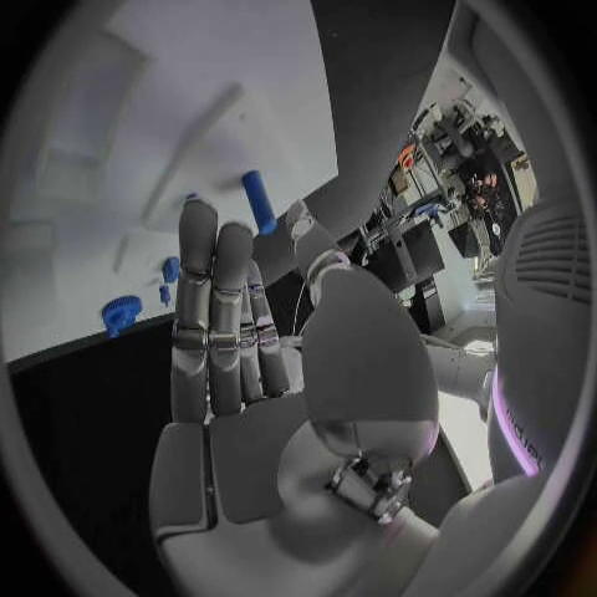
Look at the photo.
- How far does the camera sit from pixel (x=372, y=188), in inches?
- 11.6 in
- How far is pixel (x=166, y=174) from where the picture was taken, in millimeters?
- 80 mm
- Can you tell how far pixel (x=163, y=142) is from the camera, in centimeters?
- 6.2 cm
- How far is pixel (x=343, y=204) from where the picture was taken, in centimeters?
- 31.6 cm
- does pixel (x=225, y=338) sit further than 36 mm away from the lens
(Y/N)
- Y
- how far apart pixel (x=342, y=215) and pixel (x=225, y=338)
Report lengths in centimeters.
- 37.8 cm
